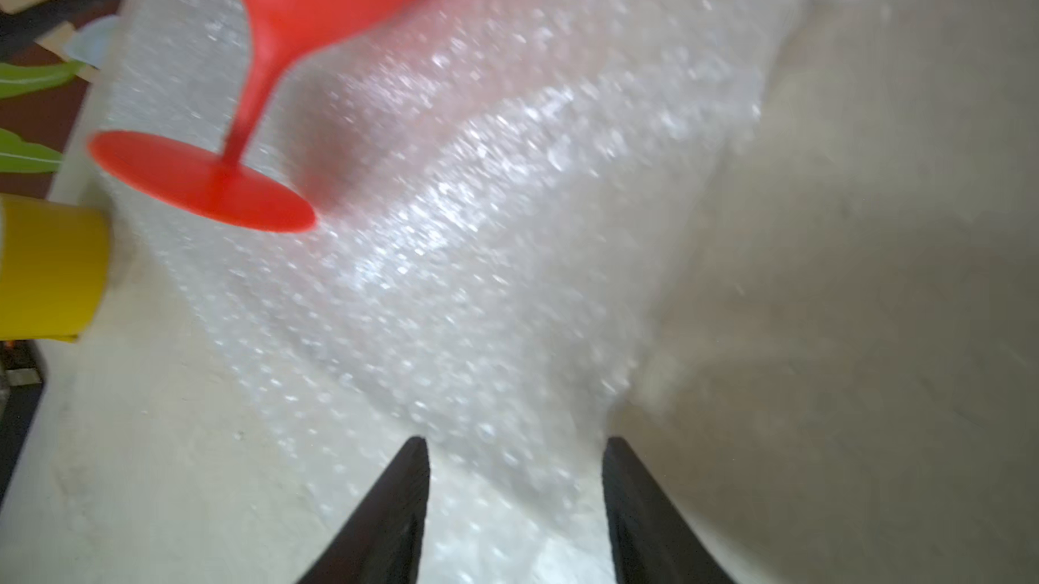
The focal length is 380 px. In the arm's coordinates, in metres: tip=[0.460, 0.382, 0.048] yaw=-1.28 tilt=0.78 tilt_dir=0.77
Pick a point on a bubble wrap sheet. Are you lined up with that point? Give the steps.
Bubble wrap sheet: pixel (501, 143)
Spot straight below the gripper: (555, 430)
Offset right in the picture ≈ -0.017 m
Offset up in the picture ≈ 0.093 m
Picture right, in the arm's axes = (cos(yaw), sin(yaw)) = (cos(-1.28), sin(-1.28)) = (0.287, -0.958)
Picture up, in the arm's axes = (-sin(yaw), cos(yaw)) = (0.958, 0.287)
Move = offset right × picture right + offset up × picture up = -0.017 × (0.287, -0.958) + 0.093 × (0.958, 0.287) = (0.084, 0.043) m
Goal = tip + move = (0.460, 0.382) + (0.084, 0.043) = (0.544, 0.425) m
Distance to move = √(0.084² + 0.043²) = 0.094 m
Lined up (within 0.02 m)? 0.094 ≥ 0.02, so no
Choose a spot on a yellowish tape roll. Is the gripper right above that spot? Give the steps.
Yellowish tape roll: pixel (64, 245)
Spot straight below the gripper: (555, 430)
Offset right in the picture ≈ -0.329 m
Offset up in the picture ≈ 0.077 m
Picture right, in the arm's axes = (cos(yaw), sin(yaw)) = (cos(-1.28), sin(-1.28)) = (0.287, -0.958)
Picture up, in the arm's axes = (-sin(yaw), cos(yaw)) = (0.958, 0.287)
Move = offset right × picture right + offset up × picture up = -0.329 × (0.287, -0.958) + 0.077 × (0.958, 0.287) = (-0.021, 0.337) m
Goal = tip + move = (0.460, 0.382) + (-0.021, 0.337) = (0.439, 0.719) m
Distance to move = √((-0.021)² + 0.337²) = 0.338 m
Lined up (within 0.02 m)? 0.338 ≥ 0.02, so no
